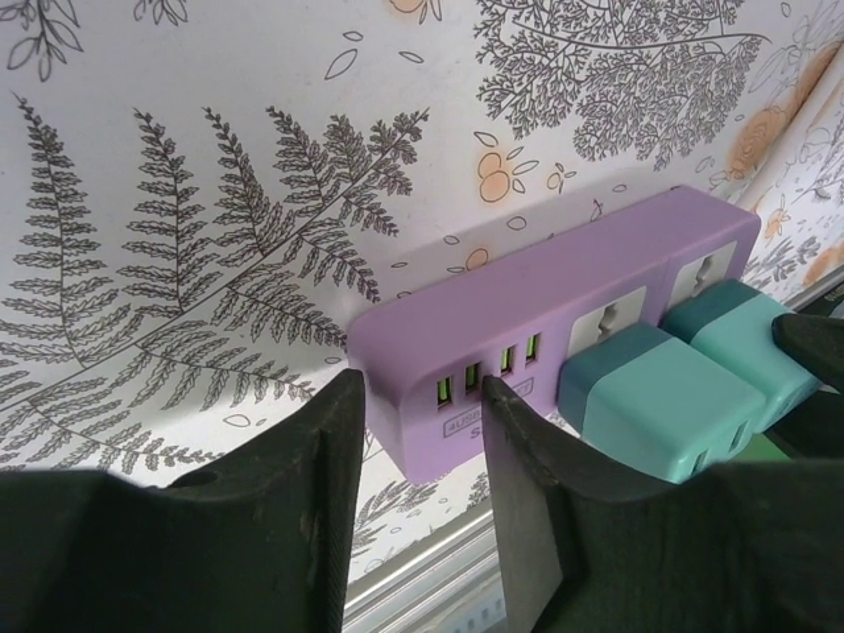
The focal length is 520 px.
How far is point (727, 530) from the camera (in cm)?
3.2
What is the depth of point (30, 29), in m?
0.085
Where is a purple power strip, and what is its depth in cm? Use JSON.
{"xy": [420, 339], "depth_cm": 14.0}
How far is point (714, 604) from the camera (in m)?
0.034
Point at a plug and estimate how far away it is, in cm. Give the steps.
Position in the image: (728, 319)
Edge pixels: (702, 292), (799, 402)
Size in the image = √((799 - 702)² + (402 - 292)²) = 147 px
Real size ≈ 4.7 cm
Depth = focal length × real size / size in the image = 520 × 4.7 / 147 = 16.6 cm
